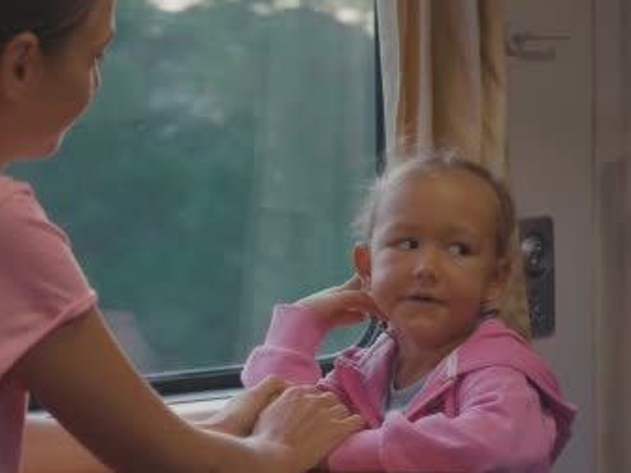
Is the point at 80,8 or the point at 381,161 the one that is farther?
the point at 381,161

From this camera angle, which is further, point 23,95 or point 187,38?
point 187,38

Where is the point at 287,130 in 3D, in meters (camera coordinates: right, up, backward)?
(-0.05, 0.19, -2.82)

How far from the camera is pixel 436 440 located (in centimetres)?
197

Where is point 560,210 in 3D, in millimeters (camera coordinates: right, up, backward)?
(479, 52, -3136)

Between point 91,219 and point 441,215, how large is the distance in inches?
22.1

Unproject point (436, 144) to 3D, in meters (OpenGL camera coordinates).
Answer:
(0.20, 0.16, -2.69)

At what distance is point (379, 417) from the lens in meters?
2.30

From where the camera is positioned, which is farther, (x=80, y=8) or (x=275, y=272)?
(x=275, y=272)

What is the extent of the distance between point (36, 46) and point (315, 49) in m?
1.28

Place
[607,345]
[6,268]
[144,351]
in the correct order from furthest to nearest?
1. [607,345]
2. [144,351]
3. [6,268]

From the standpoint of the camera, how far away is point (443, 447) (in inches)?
77.3

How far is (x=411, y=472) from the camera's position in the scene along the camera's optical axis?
1.99 m

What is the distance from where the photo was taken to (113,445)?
157 cm

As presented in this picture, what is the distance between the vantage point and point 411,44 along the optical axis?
269 cm

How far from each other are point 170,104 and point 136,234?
220 mm

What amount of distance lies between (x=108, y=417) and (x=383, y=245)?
82cm

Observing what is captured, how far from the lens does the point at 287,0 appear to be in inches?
110

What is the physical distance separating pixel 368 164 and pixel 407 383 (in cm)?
73

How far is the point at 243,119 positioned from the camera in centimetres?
272

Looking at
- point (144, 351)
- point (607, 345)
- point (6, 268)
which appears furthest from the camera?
point (607, 345)

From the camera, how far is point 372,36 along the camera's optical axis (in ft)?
9.64

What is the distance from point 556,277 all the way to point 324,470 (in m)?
1.22
